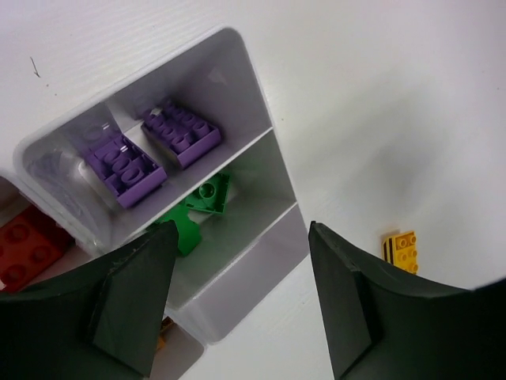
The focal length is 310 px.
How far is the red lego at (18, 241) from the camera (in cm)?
17.1
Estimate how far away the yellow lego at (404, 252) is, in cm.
33.8
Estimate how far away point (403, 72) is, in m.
0.346
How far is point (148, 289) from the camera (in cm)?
11.1
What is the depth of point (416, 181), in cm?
36.3
